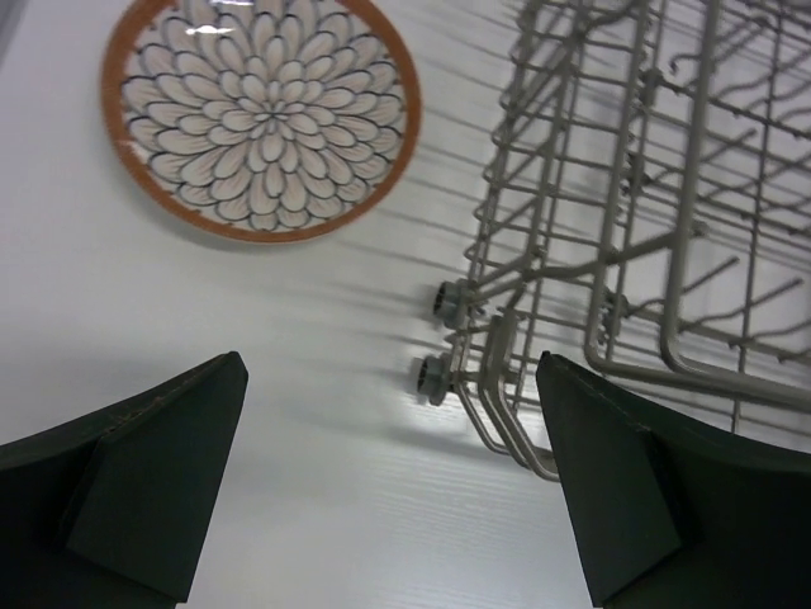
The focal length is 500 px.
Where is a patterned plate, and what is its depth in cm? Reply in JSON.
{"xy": [262, 117], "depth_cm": 35.1}
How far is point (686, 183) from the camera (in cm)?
13.2
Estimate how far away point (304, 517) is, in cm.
32.3
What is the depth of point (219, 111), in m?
0.35
